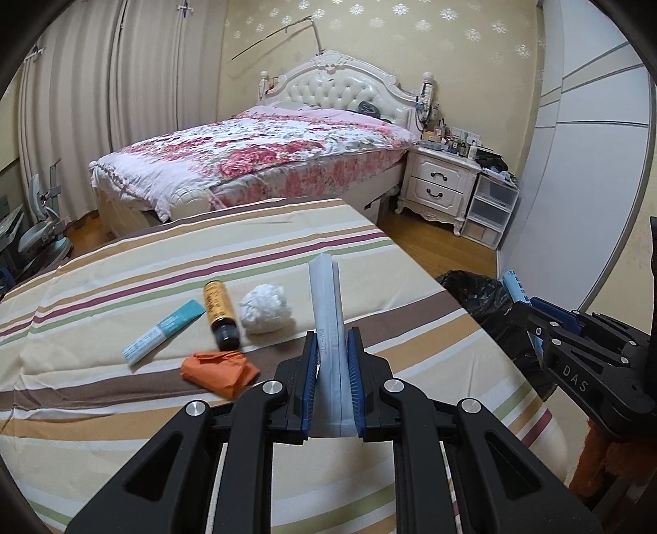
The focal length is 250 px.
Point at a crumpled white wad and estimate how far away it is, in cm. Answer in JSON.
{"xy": [266, 308], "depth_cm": 18.6}
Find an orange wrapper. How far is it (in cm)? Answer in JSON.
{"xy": [219, 371], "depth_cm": 16.0}
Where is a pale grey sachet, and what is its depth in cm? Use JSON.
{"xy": [326, 328], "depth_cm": 11.6}
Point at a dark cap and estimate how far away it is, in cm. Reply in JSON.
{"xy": [226, 337], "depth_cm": 18.0}
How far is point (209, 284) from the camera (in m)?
0.215
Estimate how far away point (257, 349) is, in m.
0.193
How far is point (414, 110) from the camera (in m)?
1.664
